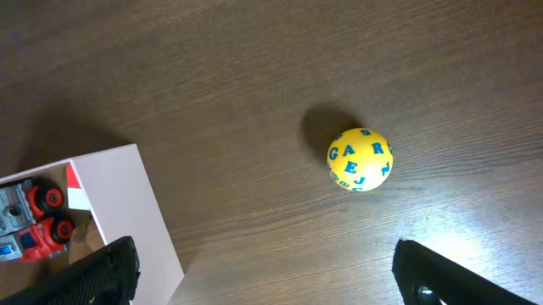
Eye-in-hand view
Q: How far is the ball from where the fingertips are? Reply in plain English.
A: Right now, the ball is 189 millimetres from the gripper tips.
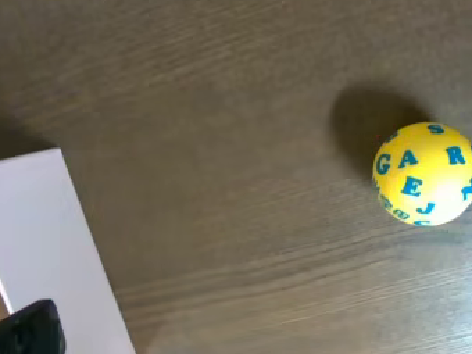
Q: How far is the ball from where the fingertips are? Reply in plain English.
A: Right now, the ball is 189 millimetres from the gripper tips.
